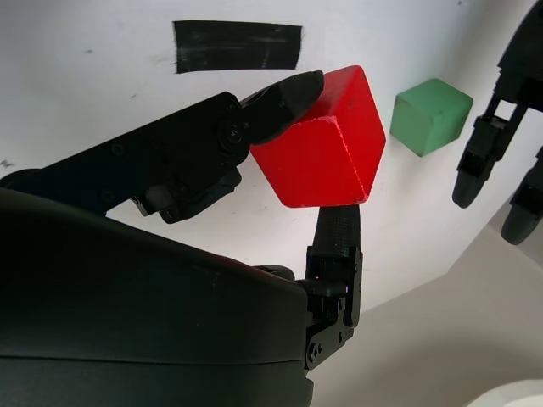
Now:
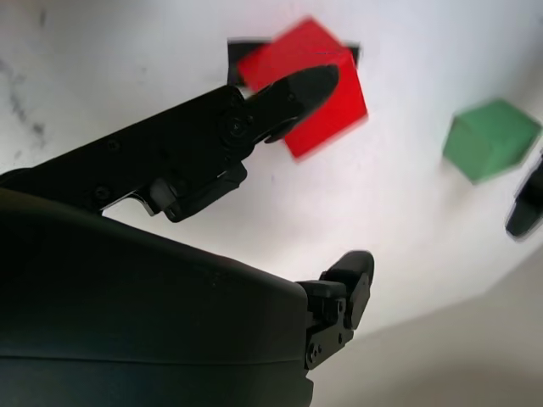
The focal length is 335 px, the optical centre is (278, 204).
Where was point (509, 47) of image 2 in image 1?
[436, 28]
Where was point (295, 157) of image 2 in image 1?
hidden
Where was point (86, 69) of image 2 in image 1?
[29, 54]
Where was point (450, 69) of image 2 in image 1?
[387, 50]
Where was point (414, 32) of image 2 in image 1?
[350, 14]
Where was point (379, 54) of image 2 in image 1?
[320, 36]
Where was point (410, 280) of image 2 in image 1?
[375, 263]
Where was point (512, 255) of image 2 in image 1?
[466, 232]
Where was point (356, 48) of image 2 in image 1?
[298, 30]
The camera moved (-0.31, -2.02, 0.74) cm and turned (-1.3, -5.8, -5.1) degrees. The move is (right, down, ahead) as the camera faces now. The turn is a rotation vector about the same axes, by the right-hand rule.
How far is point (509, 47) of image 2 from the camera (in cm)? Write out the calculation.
Match in image 1: (436, 28)
Lens distortion: small
With the camera's turn undone = (436, 28) rotated by (1.3, 5.8, 5.1) degrees = (499, 25)
Disparity in y = 25 - 47 = -22 px
Pixels from centre = 25 - 204 = -179 px
Depth = (focal length · move down - pixels from centre · move ahead) / disparity = (335 · (-2.02) - (-179) · 0.74) / (-22) = (-676.7 - (-132.46)) / (-22) = -544.24 / (-22) = 24.7 cm
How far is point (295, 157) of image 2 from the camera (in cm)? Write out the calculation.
Match in image 1: hidden, so can't triangulate
Depth ≈ 18.9 cm
